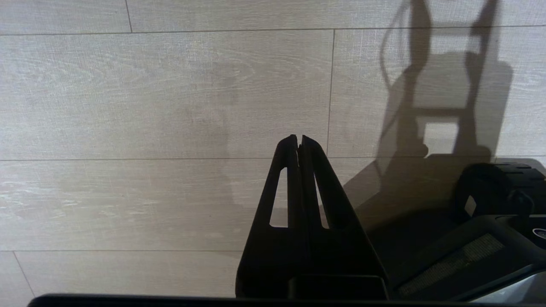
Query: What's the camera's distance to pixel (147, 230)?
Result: 53.1 cm
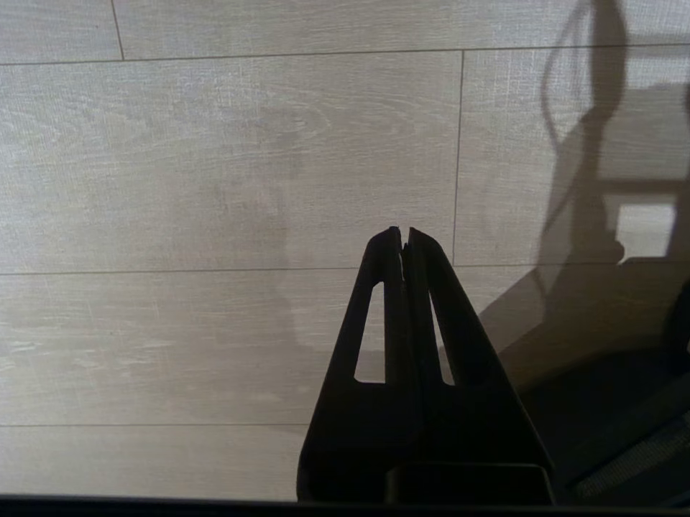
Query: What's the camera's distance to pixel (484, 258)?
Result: 45.6 cm
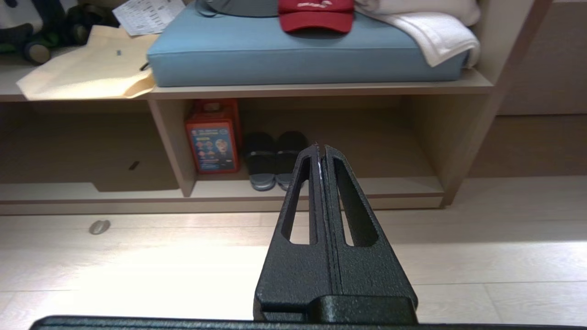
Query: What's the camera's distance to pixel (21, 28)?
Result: 74.8 cm
